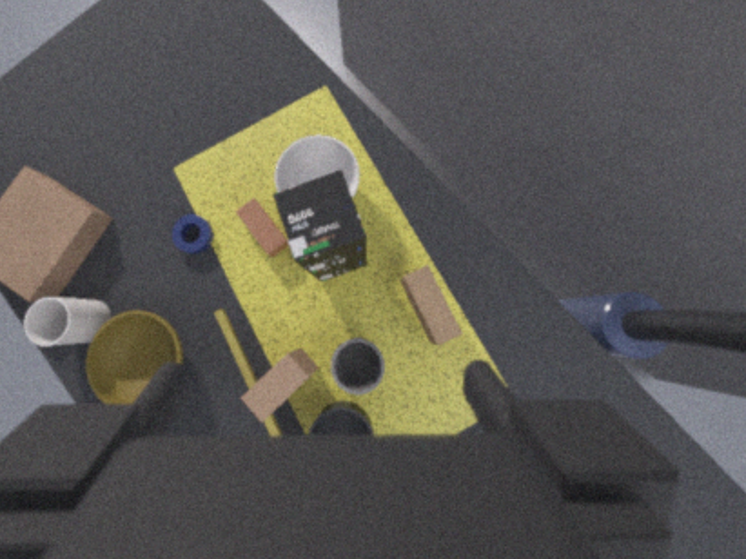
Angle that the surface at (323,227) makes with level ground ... 0 degrees
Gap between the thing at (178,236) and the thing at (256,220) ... 4.8cm
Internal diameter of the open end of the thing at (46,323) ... 5.9cm
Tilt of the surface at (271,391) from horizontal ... 0 degrees
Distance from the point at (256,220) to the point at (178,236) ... 12.6cm
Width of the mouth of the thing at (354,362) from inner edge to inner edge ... 6.1cm
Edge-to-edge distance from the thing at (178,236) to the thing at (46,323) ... 14.4cm
